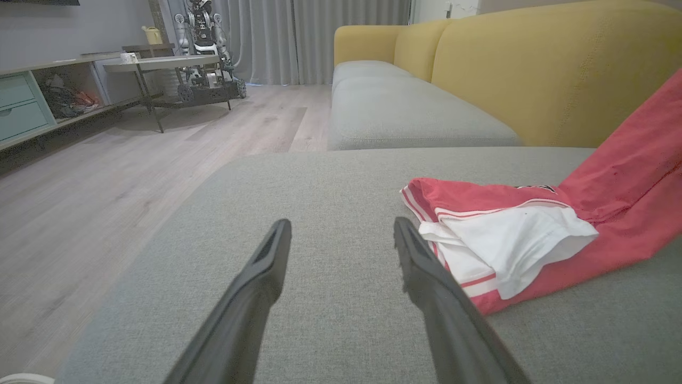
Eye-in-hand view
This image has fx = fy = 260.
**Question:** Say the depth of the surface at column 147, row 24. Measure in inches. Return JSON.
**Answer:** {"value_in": 104.6}

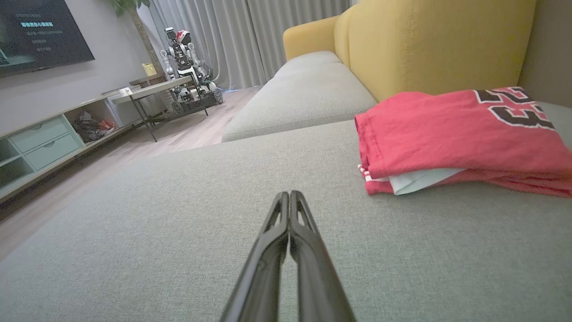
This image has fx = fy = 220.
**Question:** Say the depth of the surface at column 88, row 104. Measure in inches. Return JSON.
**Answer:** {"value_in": 86.4}

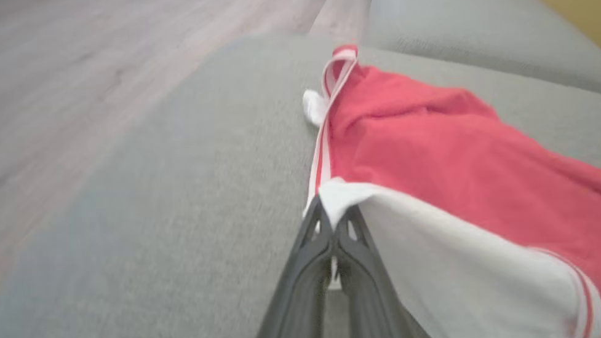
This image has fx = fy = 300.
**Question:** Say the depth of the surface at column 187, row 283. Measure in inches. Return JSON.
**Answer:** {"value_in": 7.1}

